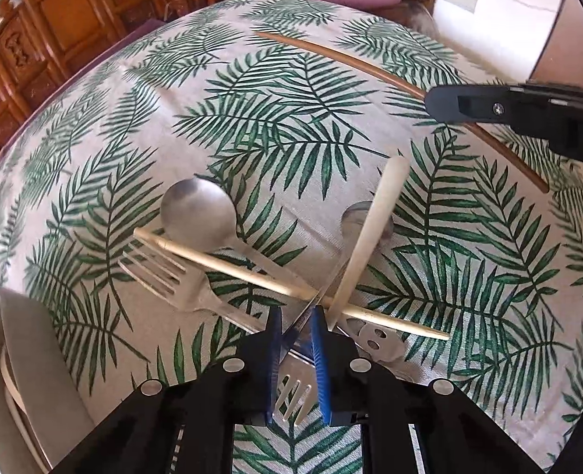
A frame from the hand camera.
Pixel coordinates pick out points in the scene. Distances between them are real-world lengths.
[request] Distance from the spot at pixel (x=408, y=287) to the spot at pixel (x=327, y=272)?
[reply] roughly 4.7 centimetres
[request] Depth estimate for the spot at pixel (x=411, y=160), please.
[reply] roughly 17.6 centimetres
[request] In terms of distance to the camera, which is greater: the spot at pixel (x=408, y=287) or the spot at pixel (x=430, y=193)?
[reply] the spot at pixel (x=430, y=193)
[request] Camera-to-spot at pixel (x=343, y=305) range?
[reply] roughly 13.2 centimetres
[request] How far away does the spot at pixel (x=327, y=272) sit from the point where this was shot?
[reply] roughly 14.6 centimetres
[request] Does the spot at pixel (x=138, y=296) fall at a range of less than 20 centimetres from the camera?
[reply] yes
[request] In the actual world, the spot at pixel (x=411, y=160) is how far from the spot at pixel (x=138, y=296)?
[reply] roughly 20.6 centimetres
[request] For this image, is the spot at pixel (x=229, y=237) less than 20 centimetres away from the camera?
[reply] yes
